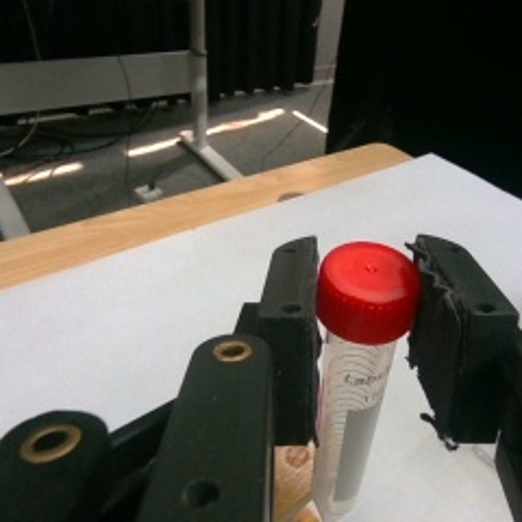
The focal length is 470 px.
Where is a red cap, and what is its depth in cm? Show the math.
Position in the image: (368, 277)
Edges: (368, 242), (368, 342)
Span in the image = 342 - 242 = 100 px
Actual span ≈ 1.9 cm
Depth = focal length * actual span / span in the image = 470 * 1.9 / 100 = 8.9 cm
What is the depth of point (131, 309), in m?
0.39
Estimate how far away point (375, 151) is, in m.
0.74
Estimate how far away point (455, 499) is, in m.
0.30
